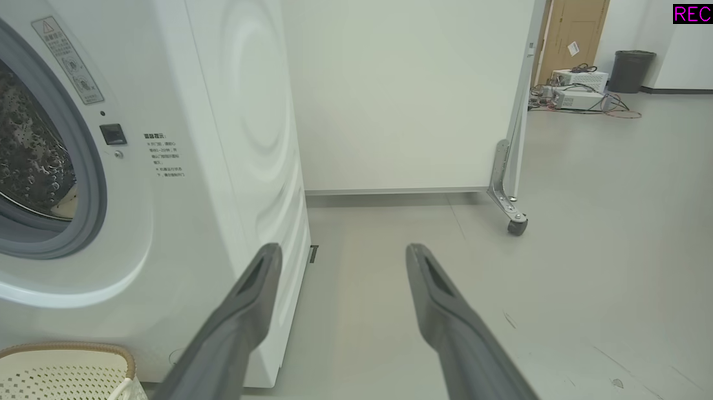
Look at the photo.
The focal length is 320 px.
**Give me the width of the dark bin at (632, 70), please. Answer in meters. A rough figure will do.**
Approximately 0.2 m

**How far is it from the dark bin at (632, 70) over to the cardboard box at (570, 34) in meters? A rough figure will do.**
Approximately 0.5 m

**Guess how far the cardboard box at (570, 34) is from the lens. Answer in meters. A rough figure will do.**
Approximately 2.3 m

